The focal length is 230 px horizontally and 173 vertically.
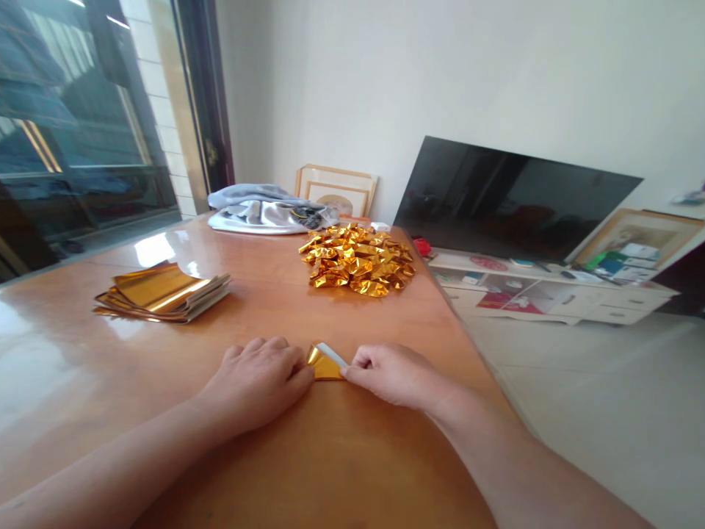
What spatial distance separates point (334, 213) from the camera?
1100 mm

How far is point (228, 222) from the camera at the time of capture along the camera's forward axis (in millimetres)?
823

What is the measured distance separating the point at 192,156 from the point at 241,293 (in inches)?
44.50

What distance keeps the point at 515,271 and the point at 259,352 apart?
1.674 metres

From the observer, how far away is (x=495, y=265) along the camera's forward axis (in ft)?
5.014

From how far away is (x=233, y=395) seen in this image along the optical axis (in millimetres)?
213

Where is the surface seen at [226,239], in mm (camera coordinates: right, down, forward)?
(-802, -208, 1545)

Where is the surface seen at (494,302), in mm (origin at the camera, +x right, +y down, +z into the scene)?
(1070, 379, 1707)

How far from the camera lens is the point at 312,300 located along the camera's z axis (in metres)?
0.498

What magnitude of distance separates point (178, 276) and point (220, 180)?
109.6 cm

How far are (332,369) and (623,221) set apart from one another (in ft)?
8.059

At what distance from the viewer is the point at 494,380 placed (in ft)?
1.132

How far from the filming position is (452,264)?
56.29 inches

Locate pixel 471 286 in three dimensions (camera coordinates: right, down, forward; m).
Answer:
(0.794, 0.200, 1.522)

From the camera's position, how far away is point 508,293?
183.6 cm

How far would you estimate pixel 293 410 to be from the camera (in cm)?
26.3

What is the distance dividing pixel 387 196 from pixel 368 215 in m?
0.202

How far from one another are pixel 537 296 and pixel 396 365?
1.983 m
